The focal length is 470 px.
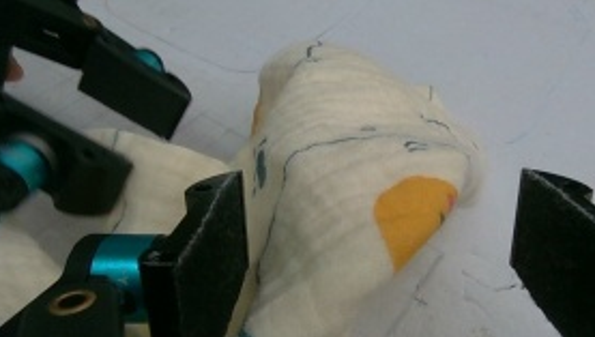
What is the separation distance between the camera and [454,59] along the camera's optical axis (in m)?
0.271

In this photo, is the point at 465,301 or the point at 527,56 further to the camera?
the point at 527,56

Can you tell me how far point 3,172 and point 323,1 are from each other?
244 mm

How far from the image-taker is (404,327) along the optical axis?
16.4 cm

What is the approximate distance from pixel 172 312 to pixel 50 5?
0.486ft

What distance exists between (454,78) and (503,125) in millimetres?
43

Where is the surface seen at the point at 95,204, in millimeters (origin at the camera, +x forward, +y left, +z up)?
(140, 58, -11)

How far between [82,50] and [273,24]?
142mm

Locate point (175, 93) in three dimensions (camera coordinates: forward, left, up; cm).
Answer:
(18.2, 4.6, 2.8)

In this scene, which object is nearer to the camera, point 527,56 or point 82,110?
point 82,110

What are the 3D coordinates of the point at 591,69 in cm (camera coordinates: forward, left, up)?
(26.3, -17.3, 5.8)

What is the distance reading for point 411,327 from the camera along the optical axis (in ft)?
0.538

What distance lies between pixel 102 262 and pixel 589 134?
0.783 ft

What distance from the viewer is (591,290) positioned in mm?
73

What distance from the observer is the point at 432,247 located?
0.186 m

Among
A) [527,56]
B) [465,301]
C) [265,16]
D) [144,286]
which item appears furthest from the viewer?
[265,16]

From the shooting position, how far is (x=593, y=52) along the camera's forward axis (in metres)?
0.275

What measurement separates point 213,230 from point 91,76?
130 millimetres

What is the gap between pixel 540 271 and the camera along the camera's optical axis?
0.089m

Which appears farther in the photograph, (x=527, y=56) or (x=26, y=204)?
(x=527, y=56)

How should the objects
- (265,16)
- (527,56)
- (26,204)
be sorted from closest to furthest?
(26,204)
(527,56)
(265,16)

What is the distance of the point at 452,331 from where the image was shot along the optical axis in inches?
6.38

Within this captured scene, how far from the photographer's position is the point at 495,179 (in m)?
0.210
